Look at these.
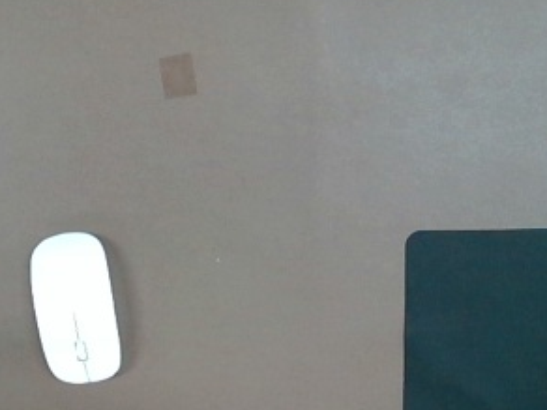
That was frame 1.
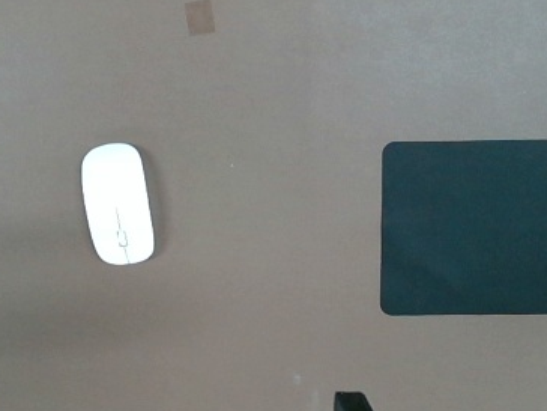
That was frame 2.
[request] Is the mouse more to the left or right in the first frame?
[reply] left
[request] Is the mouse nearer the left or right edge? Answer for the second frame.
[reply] left
